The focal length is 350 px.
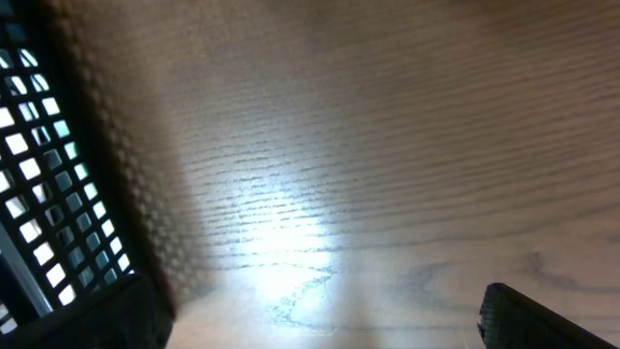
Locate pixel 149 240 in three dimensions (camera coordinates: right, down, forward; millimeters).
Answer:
(-109, 45, 238)

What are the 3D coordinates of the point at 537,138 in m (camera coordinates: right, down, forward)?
(0.128, -0.020, 0.193)

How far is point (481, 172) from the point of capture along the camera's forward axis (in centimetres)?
20.3

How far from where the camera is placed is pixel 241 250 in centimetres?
23.5

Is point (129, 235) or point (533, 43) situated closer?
point (533, 43)

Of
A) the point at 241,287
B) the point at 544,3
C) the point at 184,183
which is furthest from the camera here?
the point at 241,287

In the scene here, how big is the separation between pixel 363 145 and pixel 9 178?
0.556 ft

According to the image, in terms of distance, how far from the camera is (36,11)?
186mm

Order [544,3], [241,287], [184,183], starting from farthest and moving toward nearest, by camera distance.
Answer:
[241,287] > [184,183] > [544,3]

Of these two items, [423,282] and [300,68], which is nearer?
[300,68]

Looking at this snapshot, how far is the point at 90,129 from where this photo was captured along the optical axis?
0.209 m

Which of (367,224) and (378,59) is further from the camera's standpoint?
(367,224)

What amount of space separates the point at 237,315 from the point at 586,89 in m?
0.259

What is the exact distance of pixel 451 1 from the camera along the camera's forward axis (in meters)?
0.173

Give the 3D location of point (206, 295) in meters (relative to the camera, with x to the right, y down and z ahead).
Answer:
(-0.075, 0.087, 0.251)

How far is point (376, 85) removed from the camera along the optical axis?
0.190 metres

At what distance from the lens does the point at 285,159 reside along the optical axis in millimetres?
210

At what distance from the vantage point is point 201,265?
242 millimetres

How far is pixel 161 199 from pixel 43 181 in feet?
0.223

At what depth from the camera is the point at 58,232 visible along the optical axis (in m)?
0.170

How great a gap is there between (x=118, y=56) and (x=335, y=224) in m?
0.159

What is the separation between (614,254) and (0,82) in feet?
1.136

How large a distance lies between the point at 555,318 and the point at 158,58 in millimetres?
205
